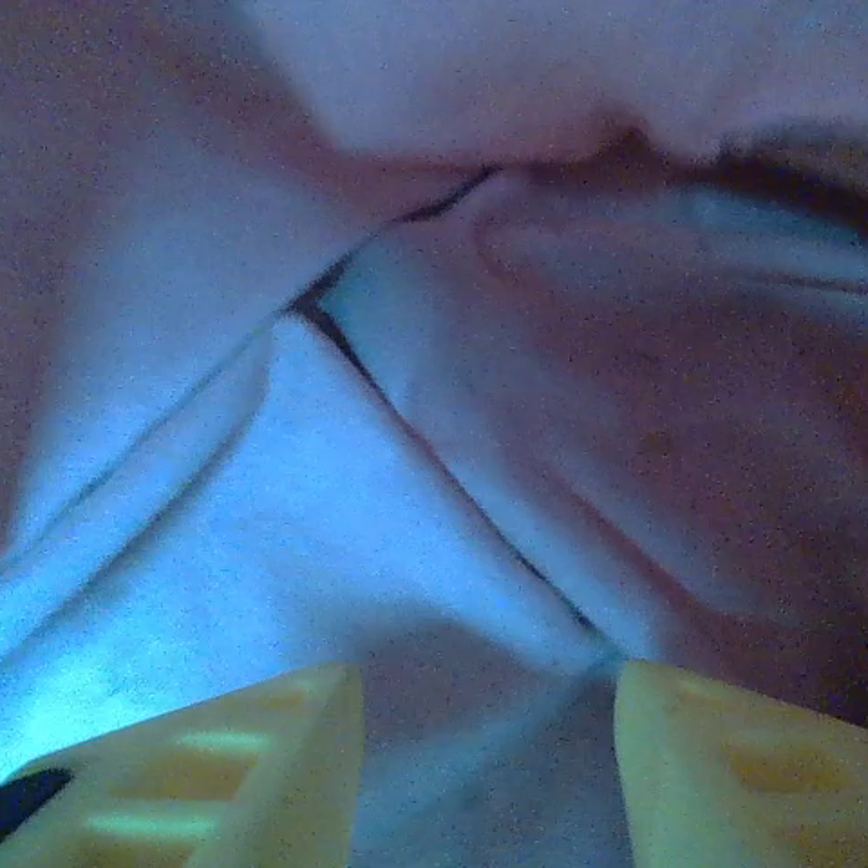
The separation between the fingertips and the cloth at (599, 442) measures 6.4 centimeters.
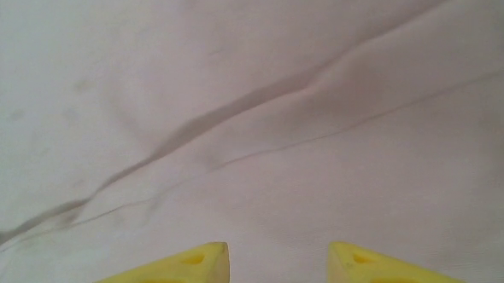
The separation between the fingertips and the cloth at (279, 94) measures 7.9 centimeters.
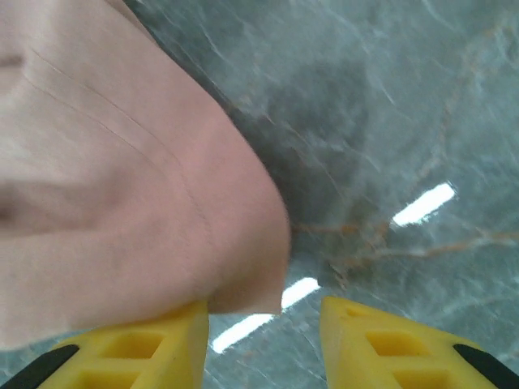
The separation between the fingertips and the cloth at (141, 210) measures 4.7 centimeters.
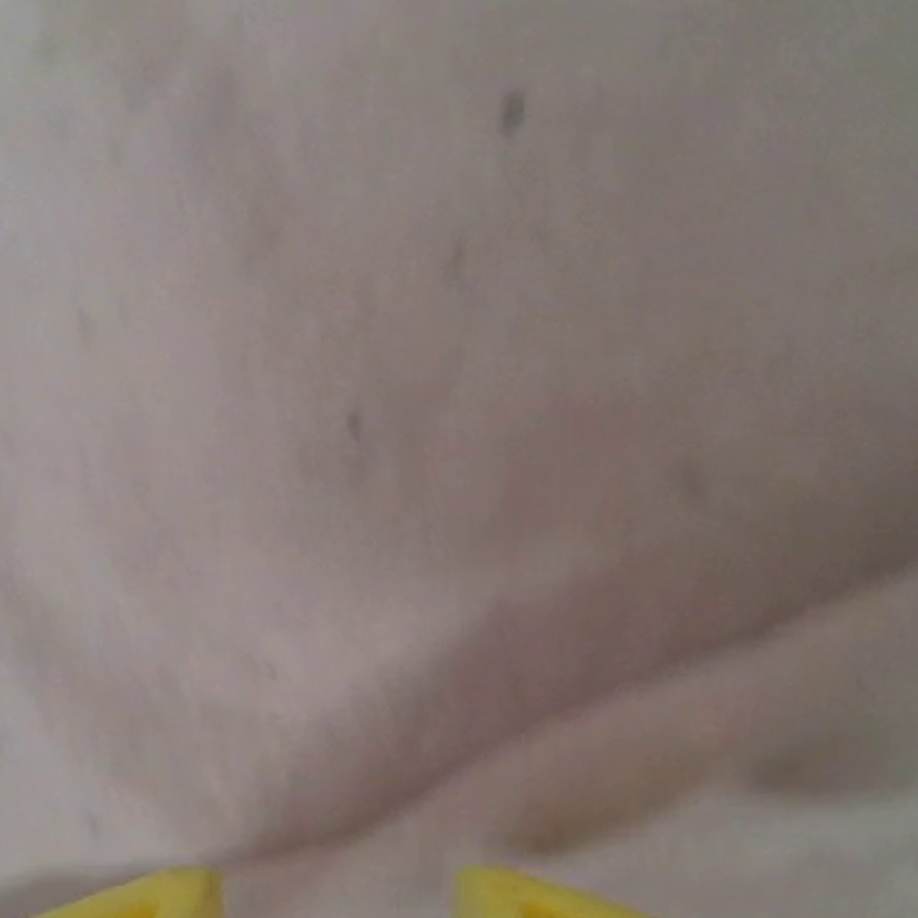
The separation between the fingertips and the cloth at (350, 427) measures 6.4 centimeters.
